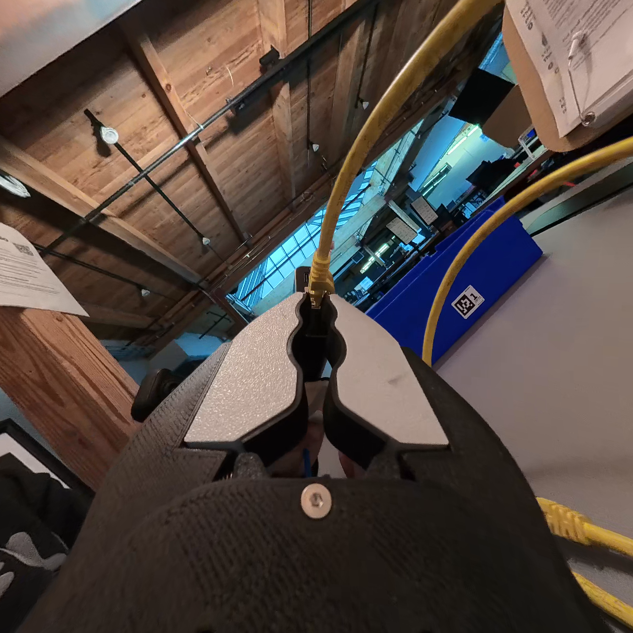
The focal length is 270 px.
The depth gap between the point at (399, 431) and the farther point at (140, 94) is 7.4 ft.
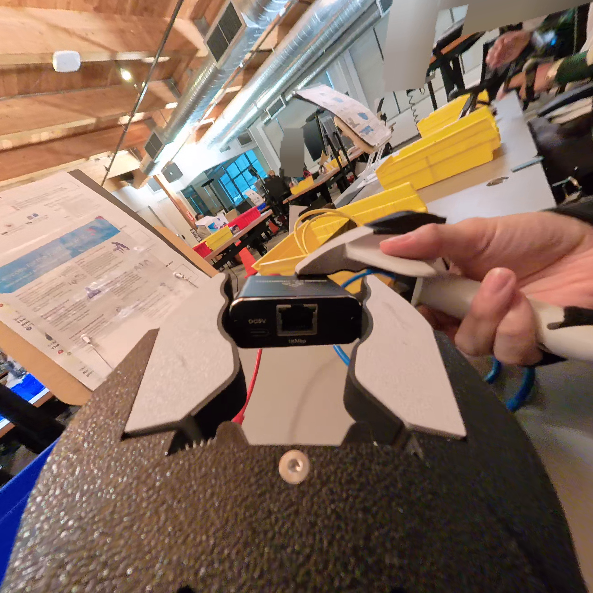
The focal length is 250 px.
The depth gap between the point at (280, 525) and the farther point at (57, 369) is 1.1 ft.
